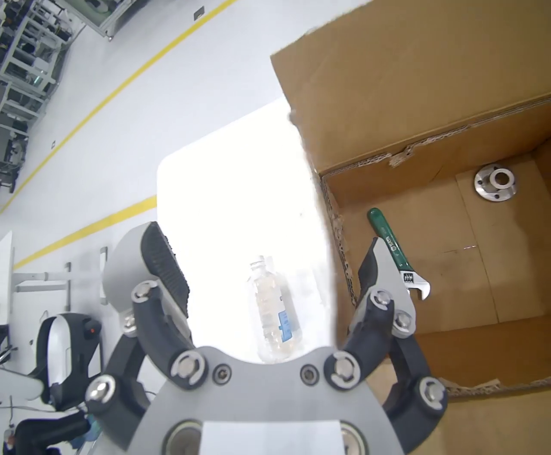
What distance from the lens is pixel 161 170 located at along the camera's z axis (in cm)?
61.6

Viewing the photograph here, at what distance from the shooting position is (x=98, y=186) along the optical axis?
6.336 ft

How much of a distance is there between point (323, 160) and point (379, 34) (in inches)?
4.32

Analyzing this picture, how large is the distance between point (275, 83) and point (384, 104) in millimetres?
1330

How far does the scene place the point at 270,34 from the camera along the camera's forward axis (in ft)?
4.325

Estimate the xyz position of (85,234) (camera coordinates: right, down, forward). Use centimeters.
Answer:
(-178.8, 4.3, 192.3)

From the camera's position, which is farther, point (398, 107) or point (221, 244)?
point (221, 244)

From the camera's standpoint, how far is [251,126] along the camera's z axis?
0.492 m

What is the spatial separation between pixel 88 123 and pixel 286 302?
3.100 meters

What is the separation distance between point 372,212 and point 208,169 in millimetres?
401

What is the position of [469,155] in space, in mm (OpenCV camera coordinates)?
(261, -97, 249)

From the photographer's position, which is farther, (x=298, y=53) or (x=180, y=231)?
(x=180, y=231)

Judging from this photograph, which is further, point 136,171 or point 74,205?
point 74,205

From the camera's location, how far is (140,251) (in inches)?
3.28

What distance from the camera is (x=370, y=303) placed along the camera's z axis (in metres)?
0.083

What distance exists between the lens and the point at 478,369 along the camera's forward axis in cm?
17.1

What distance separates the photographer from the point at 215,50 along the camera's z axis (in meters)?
1.511

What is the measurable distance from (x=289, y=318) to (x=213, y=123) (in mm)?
1436

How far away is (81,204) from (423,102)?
2795 mm

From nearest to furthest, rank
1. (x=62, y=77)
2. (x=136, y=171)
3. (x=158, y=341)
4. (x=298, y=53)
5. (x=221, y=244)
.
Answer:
(x=158, y=341), (x=298, y=53), (x=221, y=244), (x=136, y=171), (x=62, y=77)

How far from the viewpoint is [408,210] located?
326 millimetres

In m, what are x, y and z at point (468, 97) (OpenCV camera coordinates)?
(0.180, -0.119, 0.167)

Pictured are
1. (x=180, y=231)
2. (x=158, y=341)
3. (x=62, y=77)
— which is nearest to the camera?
(x=158, y=341)
